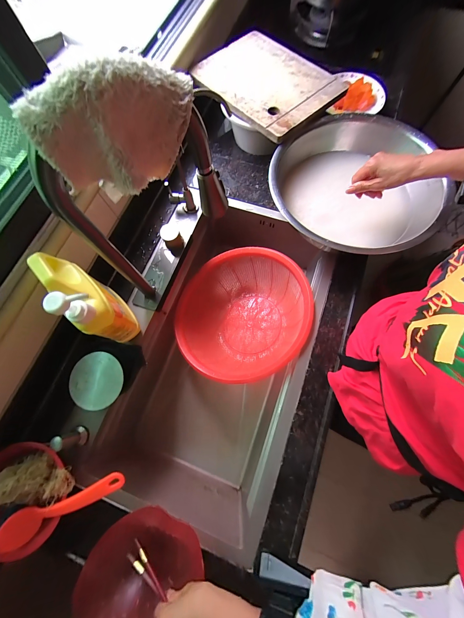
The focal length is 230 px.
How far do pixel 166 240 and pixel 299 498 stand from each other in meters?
0.609

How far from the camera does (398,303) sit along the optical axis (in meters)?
0.411

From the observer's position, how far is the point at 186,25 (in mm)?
559

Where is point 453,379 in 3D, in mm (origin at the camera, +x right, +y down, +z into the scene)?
(181, 58, 188)

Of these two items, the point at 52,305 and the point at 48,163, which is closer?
the point at 48,163

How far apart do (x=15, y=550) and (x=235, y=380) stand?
1.483 ft

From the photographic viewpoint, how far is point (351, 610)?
9.54 inches

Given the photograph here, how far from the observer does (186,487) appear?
21.18 inches

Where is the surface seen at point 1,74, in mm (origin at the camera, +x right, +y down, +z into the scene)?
(-339, -346, 337)

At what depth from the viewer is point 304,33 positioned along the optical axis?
0.730 metres

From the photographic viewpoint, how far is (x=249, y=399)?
0.684 metres

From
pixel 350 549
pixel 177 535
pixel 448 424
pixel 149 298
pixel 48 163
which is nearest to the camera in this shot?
pixel 448 424

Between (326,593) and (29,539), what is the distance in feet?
1.525

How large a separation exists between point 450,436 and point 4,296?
25.01 inches

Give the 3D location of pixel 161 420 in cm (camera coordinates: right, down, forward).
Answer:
(-19.2, 30.5, 62.4)

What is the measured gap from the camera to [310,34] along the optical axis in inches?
29.00

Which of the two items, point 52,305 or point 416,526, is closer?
point 52,305

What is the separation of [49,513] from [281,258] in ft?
2.241

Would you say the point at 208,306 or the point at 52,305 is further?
the point at 208,306

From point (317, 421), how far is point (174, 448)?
387mm

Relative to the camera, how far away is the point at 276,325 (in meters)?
0.672

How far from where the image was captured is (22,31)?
32.6 cm

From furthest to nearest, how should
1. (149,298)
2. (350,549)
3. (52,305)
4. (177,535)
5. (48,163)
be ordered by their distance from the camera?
(350,549), (149,298), (177,535), (52,305), (48,163)
